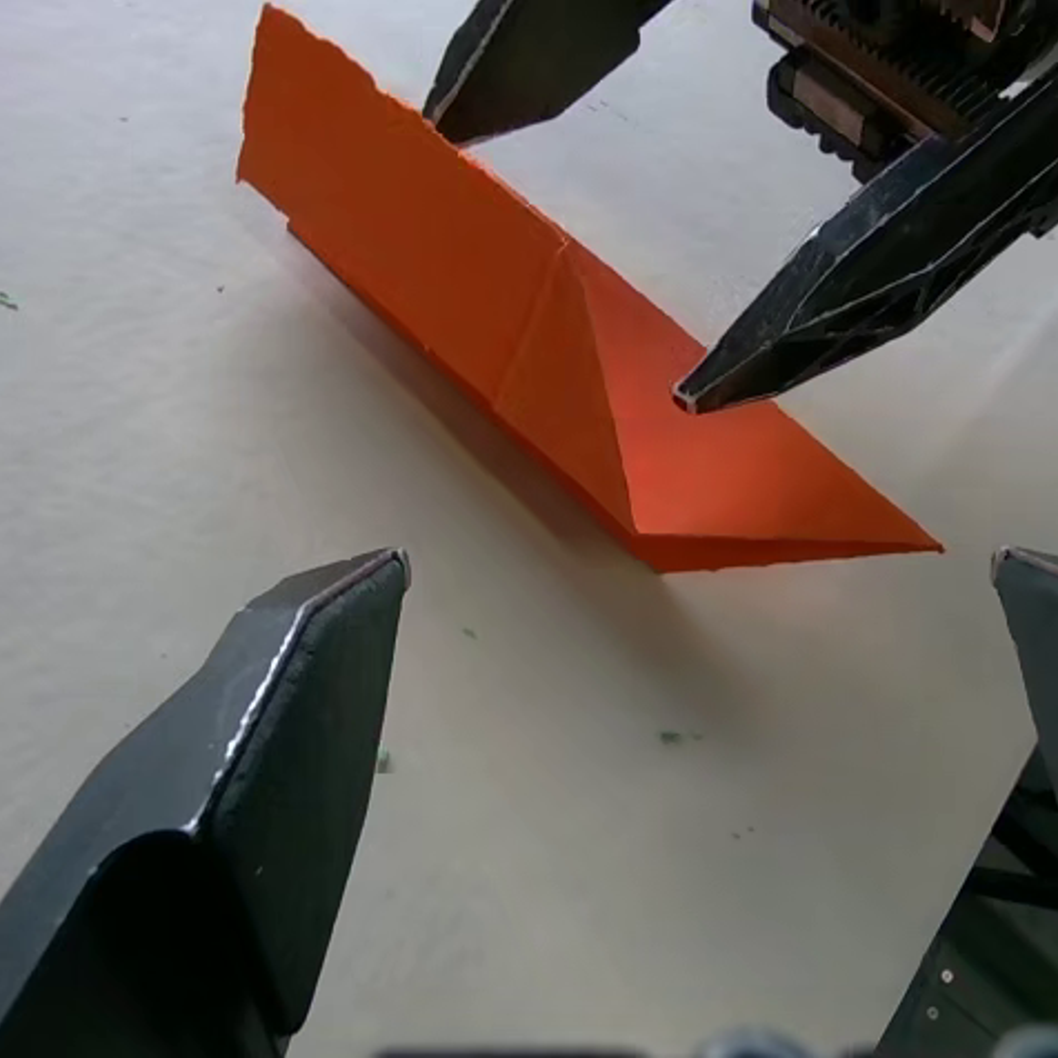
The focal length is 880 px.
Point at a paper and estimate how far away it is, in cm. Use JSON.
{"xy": [554, 345], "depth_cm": 14.9}
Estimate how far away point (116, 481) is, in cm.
15.0
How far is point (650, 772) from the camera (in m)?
0.15
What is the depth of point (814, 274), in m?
0.12
